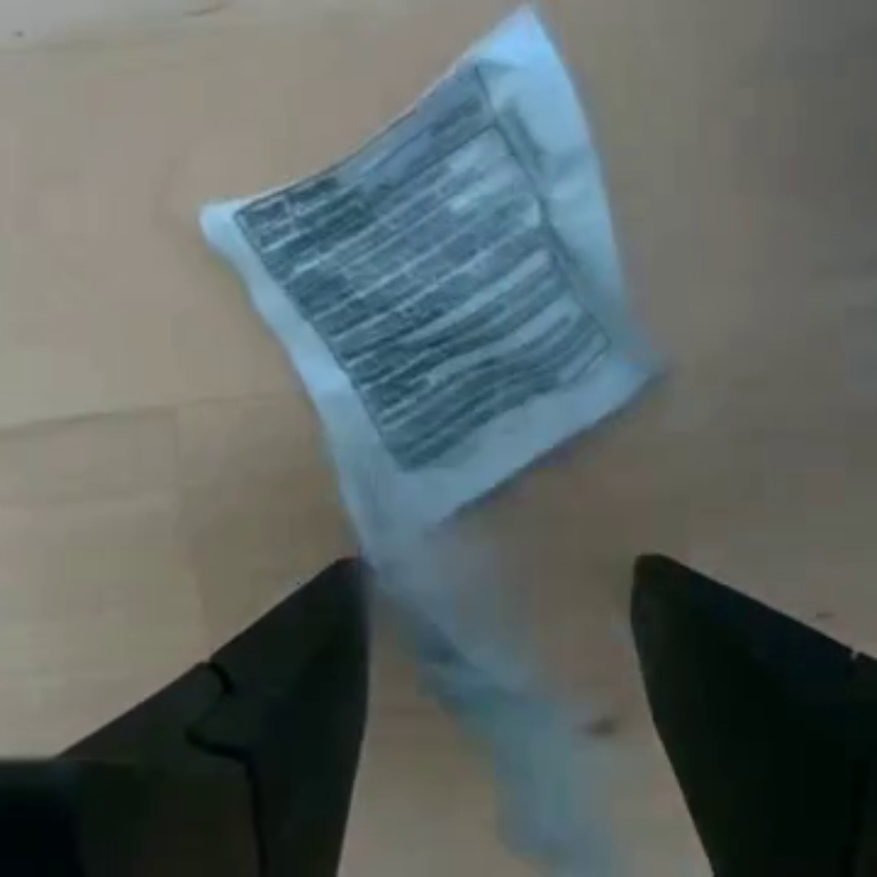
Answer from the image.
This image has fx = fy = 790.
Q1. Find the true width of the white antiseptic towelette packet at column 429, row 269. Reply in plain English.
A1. About 44mm across.

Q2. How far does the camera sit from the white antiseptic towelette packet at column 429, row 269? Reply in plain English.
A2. Around 98mm.

